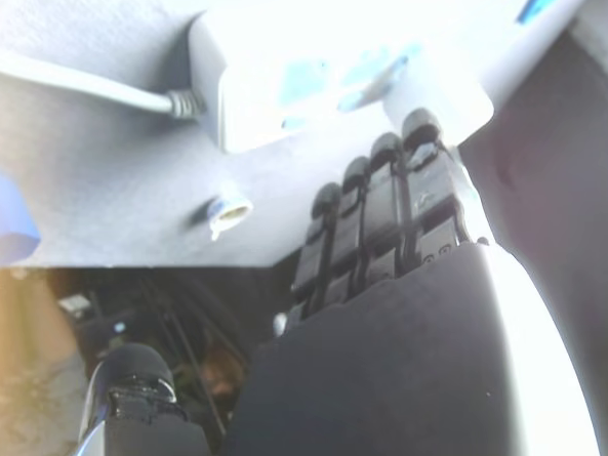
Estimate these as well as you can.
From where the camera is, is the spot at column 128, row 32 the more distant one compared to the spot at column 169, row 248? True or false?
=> false
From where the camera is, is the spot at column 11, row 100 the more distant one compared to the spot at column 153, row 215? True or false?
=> false
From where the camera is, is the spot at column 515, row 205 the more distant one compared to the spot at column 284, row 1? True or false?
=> true
